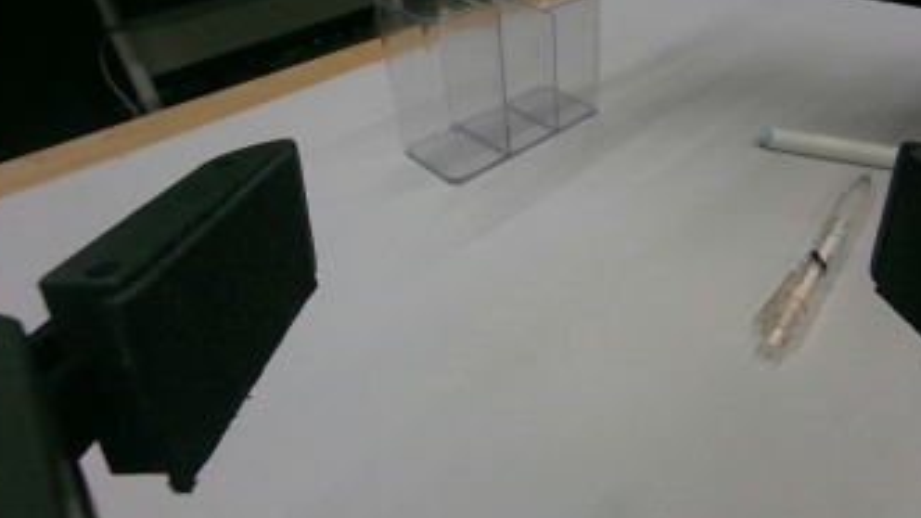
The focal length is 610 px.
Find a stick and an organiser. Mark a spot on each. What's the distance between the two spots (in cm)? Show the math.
Stick: pixel (850, 148), depth: about 35.4 cm
Organiser: pixel (496, 59), depth: about 34.6 cm
Difference across the image: about 21.3 cm
Depth difference = 35.4 - 34.6 = 0.8 cm
Total distance = sqrt(difference across the image^2 + depth difference^2) = sqrt(21.3^2 + 0.8^2) = 21.3 cm
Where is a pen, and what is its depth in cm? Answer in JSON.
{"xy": [808, 268], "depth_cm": 28.7}
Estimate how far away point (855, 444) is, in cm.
21.6
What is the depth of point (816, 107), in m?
0.416
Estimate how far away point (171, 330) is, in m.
0.060
